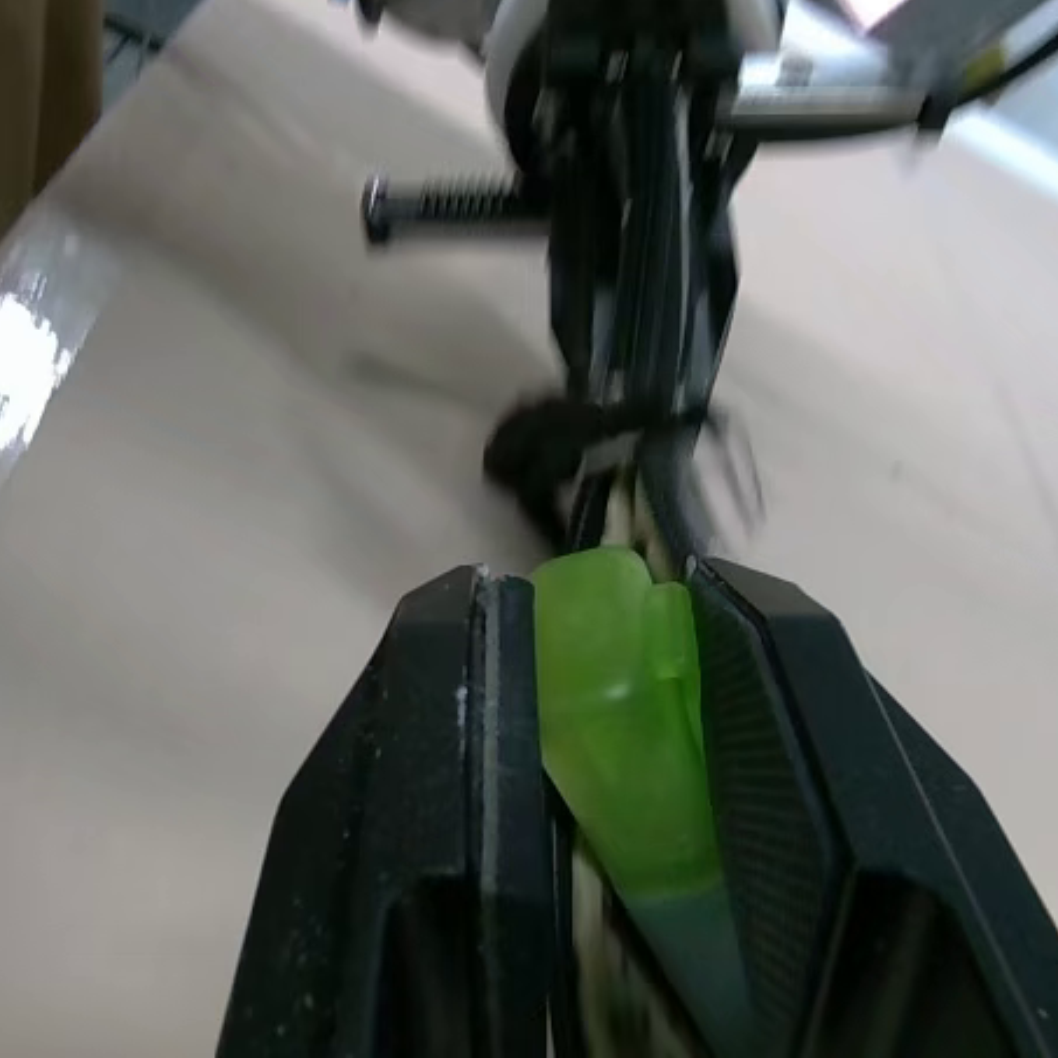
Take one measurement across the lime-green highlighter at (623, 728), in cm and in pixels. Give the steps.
Real size ~ 4.0 cm
Opposite edges: (599, 550), (656, 960)
Size in the image = sqrt((656 - 599)**2 + (960 - 550)**2) = 414 px
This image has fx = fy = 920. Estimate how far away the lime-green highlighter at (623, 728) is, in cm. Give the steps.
Depth = focal length * real size / size in the image = 920 * 4.0 / 414 = 8.9 cm
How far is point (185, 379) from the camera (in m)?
0.234
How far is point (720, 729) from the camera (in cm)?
8.1
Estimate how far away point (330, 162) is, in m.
0.321
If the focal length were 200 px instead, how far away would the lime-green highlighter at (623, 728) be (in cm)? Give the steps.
Depth = focal length * real size / size in the image = 200 * 4.0 / 414 = 1.9 cm
